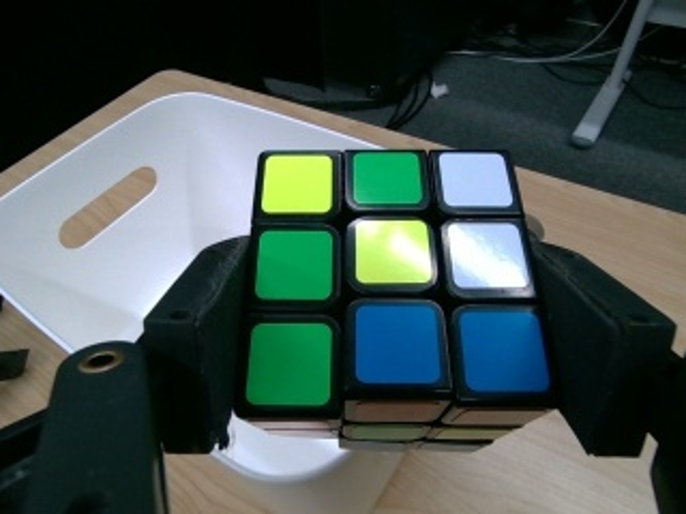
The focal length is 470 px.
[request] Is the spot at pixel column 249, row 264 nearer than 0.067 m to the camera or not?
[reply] No.
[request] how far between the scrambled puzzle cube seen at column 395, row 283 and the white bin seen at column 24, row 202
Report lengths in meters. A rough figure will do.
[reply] Roughly 0.29 m.
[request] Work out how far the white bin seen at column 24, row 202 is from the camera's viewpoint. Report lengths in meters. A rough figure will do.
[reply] The depth is 0.28 m.
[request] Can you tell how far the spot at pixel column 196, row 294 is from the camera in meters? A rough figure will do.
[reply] The camera is 0.07 m from the spot at pixel column 196, row 294.
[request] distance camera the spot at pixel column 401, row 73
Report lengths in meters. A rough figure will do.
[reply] It's 1.59 m away.
